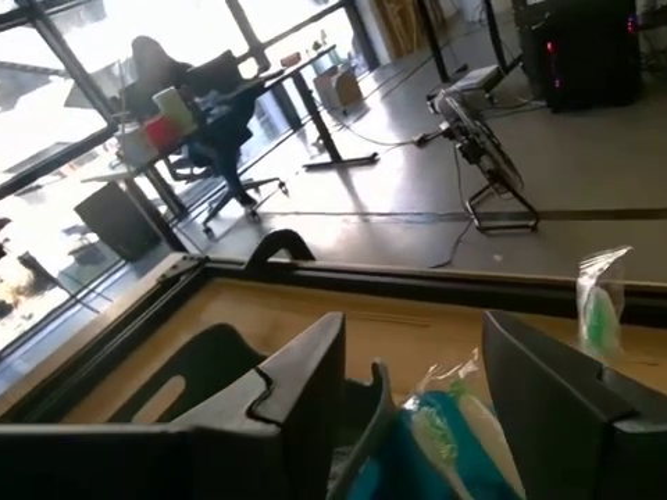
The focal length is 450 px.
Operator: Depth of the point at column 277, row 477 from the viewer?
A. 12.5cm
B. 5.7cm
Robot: B. 5.7cm
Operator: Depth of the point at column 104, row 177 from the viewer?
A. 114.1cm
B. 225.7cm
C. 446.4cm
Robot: B. 225.7cm
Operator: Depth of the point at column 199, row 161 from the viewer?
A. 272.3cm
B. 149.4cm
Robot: A. 272.3cm
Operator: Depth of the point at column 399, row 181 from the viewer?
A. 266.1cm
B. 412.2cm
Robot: A. 266.1cm
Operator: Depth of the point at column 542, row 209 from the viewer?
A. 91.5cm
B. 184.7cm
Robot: B. 184.7cm
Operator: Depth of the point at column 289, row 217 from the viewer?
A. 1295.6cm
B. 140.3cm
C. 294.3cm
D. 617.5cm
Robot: C. 294.3cm
